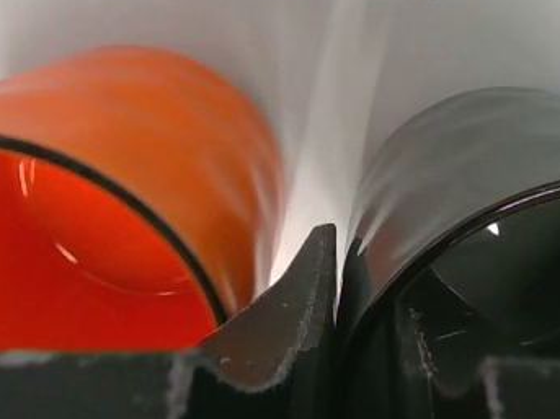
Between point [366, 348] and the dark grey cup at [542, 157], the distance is 4.5 cm.
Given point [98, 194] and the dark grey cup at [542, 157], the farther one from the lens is point [98, 194].
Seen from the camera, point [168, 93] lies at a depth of 14.9 cm.
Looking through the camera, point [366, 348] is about 10.5 cm away.
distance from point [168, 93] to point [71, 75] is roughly 2.1 cm
